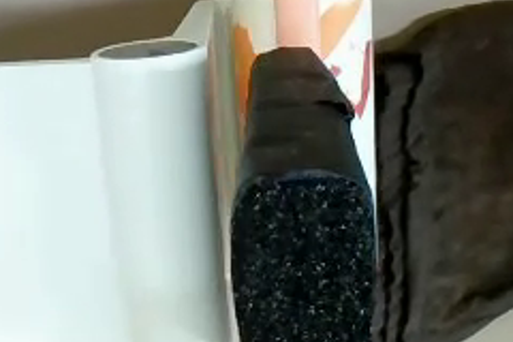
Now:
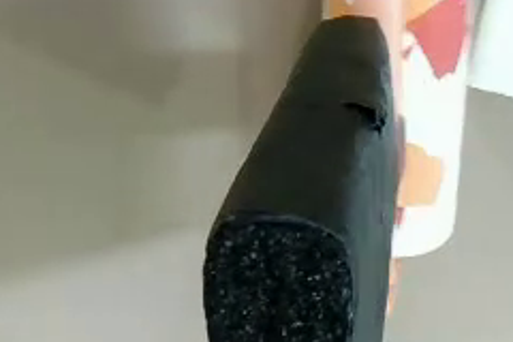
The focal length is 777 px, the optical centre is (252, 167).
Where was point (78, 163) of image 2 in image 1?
out of view
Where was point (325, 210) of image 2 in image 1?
on the gripper
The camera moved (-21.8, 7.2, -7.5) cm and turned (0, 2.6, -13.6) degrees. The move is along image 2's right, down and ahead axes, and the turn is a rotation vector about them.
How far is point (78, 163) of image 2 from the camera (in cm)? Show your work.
Match in image 1: out of view, so can't triangulate
Depth: about 21.2 cm
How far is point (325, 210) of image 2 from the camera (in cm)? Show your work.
Match in image 1: it moves with the camera, so can't triangulate
Depth: about 9.2 cm
